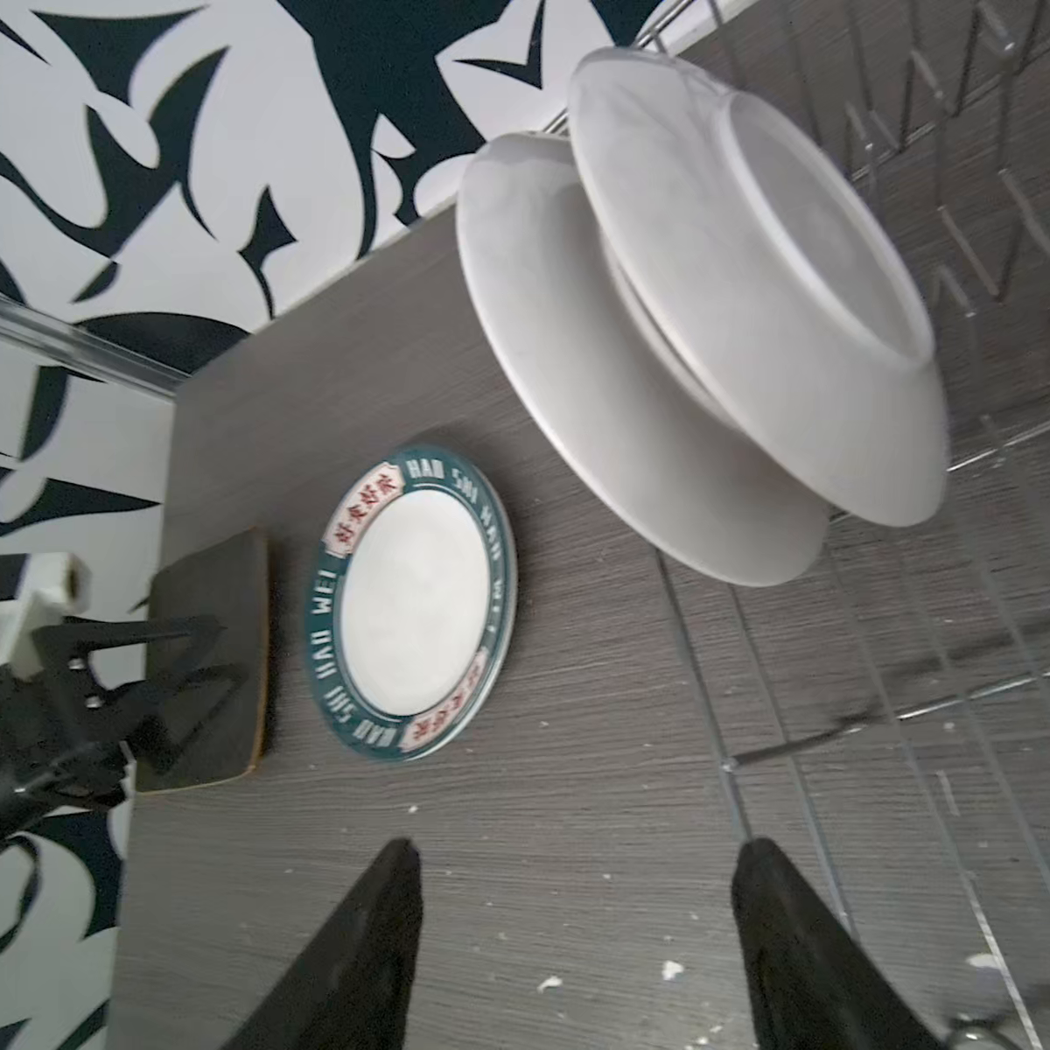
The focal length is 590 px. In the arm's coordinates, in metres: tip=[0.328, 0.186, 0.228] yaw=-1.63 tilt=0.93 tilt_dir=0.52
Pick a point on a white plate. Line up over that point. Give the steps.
White plate: pixel (681, 475)
Spot straight below the gripper: (860, 762)
Offset right in the picture: about -0.015 m
Offset up in the picture: about 0.089 m
Picture right, in the arm's axes = (cos(yaw), sin(yaw)) = (cos(-1.63), sin(-1.63)) = (-0.059, -0.998)
Picture up, in the arm's axes = (-sin(yaw), cos(yaw)) = (0.998, -0.059)
Move = offset right * picture right + offset up * picture up = -0.015 * (-0.059, -0.998) + 0.089 * (0.998, -0.059) = (0.090, 0.010) m
Target = tip + move = (0.328, 0.186) + (0.090, 0.010) = (0.418, 0.196) m
Distance to move = sqrt(0.090^2 + 0.010^2) = 0.091 m
Lined up to begin with (within 0.02 m)? 0.091 >= 0.02, so no
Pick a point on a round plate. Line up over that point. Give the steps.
Round plate: pixel (412, 581)
Spot straight below the gripper: (860, 762)
Offset right in the picture: about -0.281 m
Offset up in the picture: about 0.106 m
Picture right, in the arm's axes = (cos(yaw), sin(yaw)) = (cos(-1.63), sin(-1.63)) = (-0.059, -0.998)
Picture up, in the arm's axes = (-sin(yaw), cos(yaw)) = (0.998, -0.059)
Move = offset right * picture right + offset up * picture up = -0.281 * (-0.059, -0.998) + 0.106 * (0.998, -0.059) = (0.122, 0.274) m
Target = tip + move = (0.328, 0.186) + (0.122, 0.274) = (0.450, 0.460) m
Distance to move = sqrt(0.122^2 + 0.274^2) = 0.300 m
Lined up to begin with (within 0.02 m)? 0.300 >= 0.02, so no
